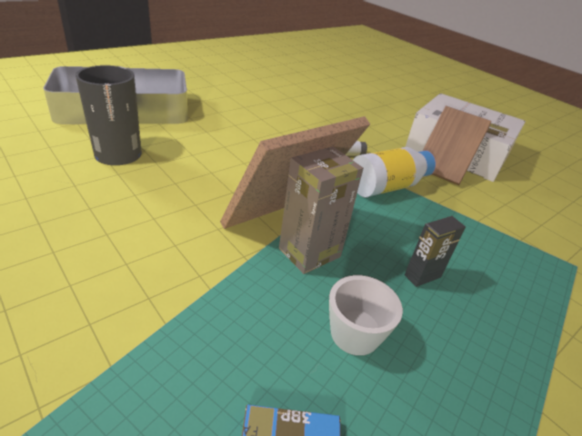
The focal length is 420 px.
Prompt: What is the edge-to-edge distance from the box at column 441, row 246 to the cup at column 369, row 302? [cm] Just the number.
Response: 5

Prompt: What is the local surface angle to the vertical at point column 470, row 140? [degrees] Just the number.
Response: 40

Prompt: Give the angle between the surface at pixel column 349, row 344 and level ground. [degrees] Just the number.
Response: 77

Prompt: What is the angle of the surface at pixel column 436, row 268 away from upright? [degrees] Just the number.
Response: 0

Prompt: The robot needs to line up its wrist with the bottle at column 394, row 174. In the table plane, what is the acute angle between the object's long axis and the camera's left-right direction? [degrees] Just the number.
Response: 28

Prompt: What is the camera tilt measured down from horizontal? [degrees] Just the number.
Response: 38

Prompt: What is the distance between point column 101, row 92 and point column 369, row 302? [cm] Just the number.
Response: 32

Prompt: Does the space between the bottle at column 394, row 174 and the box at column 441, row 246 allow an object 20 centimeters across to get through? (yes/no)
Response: No

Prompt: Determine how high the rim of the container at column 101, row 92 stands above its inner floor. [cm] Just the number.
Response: 9

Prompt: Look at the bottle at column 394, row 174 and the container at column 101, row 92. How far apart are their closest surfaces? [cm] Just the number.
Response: 24

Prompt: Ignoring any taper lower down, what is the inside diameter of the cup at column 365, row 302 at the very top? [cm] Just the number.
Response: 4

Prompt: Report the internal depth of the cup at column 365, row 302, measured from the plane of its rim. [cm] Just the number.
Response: 3

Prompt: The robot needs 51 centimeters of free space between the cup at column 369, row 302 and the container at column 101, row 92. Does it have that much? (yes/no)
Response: No

